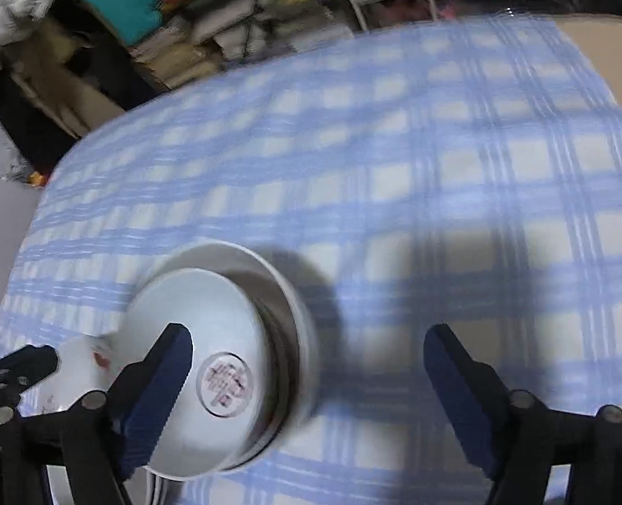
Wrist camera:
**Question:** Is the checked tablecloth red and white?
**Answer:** No, it is blue and white.

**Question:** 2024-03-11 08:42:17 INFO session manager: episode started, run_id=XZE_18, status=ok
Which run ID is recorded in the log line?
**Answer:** The recorded run ID is XZE_18.

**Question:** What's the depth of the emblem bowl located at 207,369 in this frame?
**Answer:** approx. 8.1 in

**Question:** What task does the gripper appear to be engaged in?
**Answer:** Handling or stacking dishes.

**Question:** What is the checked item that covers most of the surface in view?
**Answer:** It is a tablecloth.

